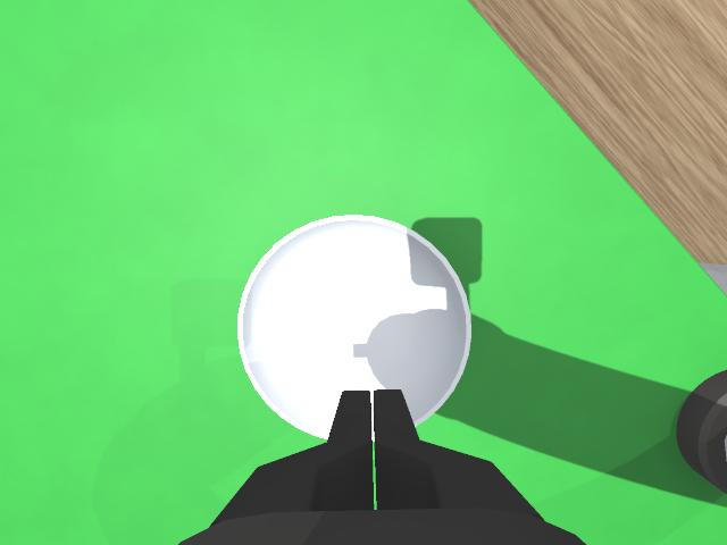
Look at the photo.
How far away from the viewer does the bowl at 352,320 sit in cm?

roughly 24.4 centimeters

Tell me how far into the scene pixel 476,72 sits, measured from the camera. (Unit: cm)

roughly 22.8 centimeters

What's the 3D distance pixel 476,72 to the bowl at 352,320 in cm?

roughly 18.4 centimeters

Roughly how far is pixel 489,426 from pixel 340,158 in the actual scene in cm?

roughly 21.9 centimeters

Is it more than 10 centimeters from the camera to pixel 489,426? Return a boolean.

true

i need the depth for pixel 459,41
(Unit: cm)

roughly 22.6 centimeters

